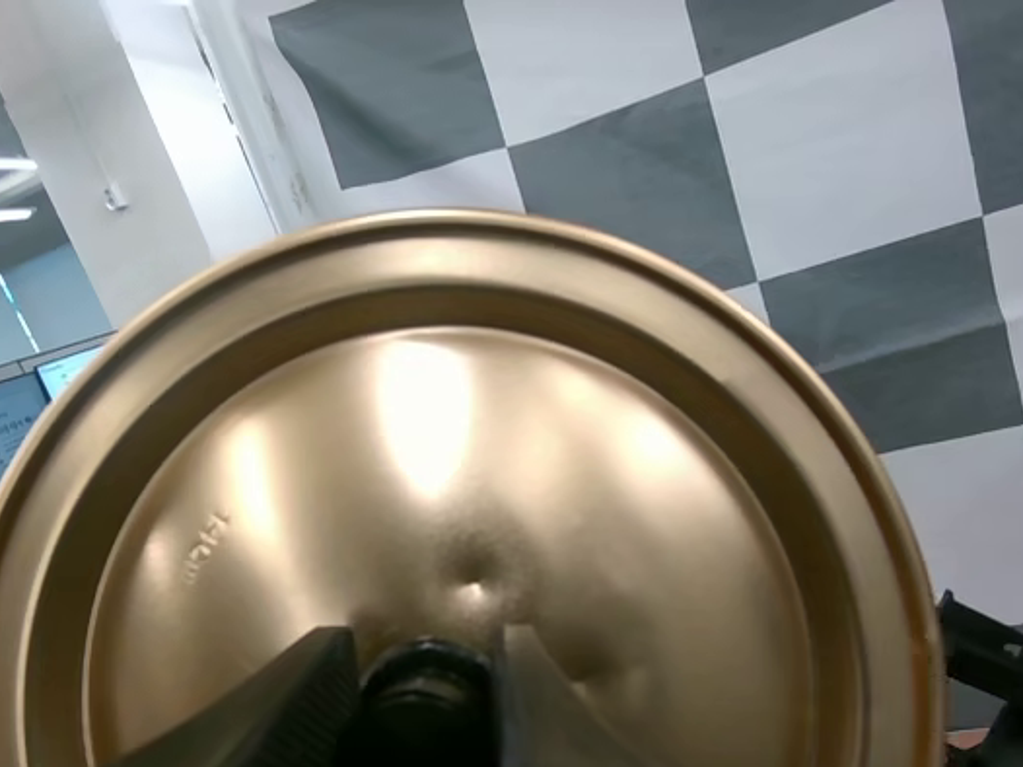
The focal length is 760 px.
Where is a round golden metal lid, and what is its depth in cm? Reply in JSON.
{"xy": [428, 423], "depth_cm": 14.8}
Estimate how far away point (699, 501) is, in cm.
14.5
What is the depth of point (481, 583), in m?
0.143
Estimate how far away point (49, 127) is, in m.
4.196
